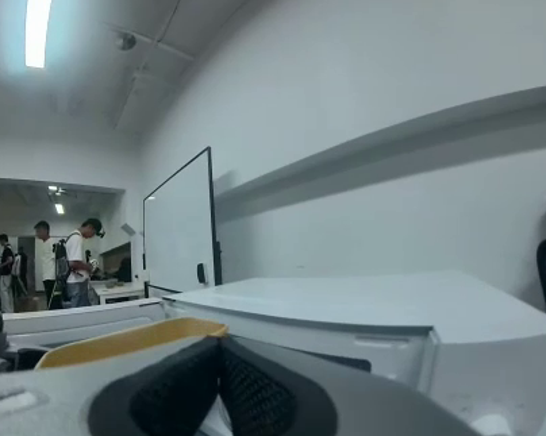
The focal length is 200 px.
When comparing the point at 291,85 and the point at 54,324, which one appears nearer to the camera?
the point at 54,324

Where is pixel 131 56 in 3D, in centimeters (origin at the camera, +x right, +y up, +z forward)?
(-143.8, 190.0, 162.1)

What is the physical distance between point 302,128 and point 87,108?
3184 mm

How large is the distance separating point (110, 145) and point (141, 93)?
0.96m

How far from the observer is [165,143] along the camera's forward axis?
2.08 meters

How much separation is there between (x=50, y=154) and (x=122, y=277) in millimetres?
2182

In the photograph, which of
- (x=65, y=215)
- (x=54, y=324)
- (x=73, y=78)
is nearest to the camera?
(x=54, y=324)

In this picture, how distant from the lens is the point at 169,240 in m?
1.43

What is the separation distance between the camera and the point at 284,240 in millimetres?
1219

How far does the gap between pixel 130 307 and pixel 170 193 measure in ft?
4.65

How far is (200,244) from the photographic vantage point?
1.15 meters

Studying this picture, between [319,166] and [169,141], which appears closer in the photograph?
[319,166]

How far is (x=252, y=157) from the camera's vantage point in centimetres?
122.0

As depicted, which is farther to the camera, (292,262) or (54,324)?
(292,262)

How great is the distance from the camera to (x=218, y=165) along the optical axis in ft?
4.67

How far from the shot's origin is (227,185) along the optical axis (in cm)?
133.9

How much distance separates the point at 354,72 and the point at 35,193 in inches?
232.20

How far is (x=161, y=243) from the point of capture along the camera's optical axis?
1.53m

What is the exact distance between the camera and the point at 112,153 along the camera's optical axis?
7.905 ft

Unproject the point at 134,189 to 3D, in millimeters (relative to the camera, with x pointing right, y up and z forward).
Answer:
(-2053, 476, 2606)

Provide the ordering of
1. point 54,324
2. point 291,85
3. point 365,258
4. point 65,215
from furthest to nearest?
point 65,215 > point 291,85 > point 365,258 > point 54,324

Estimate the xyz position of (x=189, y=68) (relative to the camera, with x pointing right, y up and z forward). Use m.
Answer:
(-0.829, 1.716, 1.903)

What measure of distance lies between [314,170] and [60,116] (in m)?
3.50
